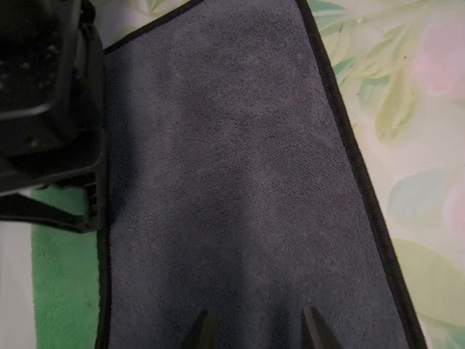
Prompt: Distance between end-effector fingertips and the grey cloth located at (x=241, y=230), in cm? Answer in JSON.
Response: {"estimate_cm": 5}

